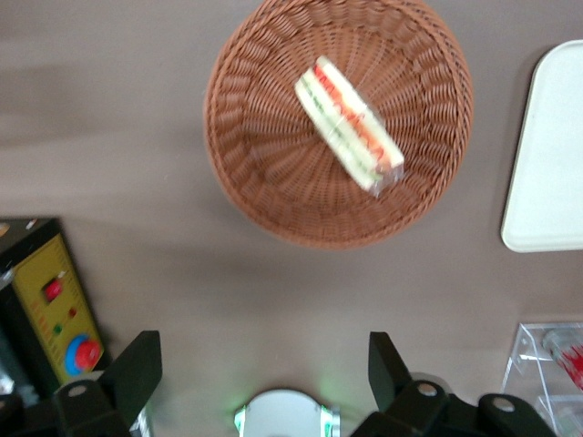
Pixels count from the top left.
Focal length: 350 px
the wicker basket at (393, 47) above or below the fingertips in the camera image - Above.
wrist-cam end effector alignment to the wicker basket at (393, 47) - 124 mm to the right, 206 mm up.
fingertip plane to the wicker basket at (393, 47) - 262 mm.
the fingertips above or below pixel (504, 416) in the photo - Above.
